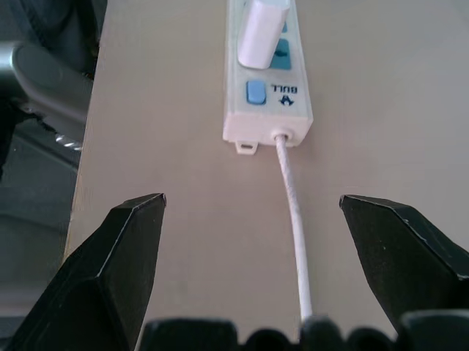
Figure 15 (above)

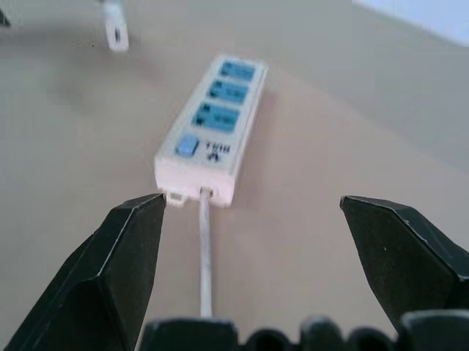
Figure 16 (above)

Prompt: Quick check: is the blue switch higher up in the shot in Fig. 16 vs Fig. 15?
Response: no

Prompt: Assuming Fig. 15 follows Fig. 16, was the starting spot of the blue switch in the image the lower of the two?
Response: yes

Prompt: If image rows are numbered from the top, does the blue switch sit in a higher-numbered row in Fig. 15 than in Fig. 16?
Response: no

